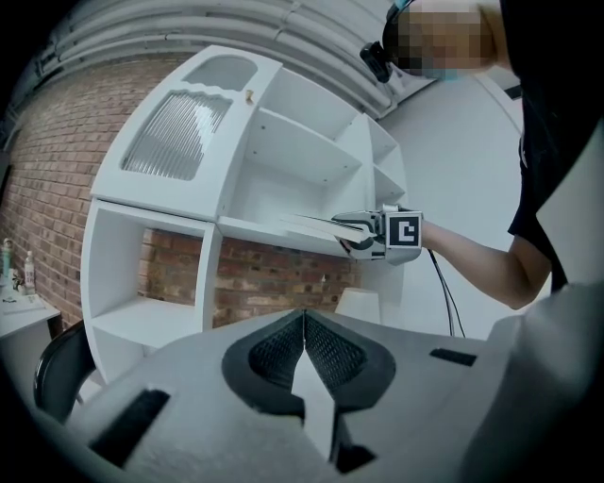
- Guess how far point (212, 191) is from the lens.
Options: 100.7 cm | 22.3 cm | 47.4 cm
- 22.3 cm
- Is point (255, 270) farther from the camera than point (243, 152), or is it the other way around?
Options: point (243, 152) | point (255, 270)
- point (255, 270)
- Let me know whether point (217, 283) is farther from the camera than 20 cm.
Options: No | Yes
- Yes
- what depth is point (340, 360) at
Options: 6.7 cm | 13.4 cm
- 6.7 cm
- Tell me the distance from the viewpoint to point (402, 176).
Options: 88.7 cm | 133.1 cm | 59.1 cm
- 59.1 cm
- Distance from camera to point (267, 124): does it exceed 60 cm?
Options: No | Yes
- No
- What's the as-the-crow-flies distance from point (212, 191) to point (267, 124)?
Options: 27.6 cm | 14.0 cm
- 27.6 cm
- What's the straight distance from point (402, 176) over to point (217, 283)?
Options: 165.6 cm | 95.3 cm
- 95.3 cm
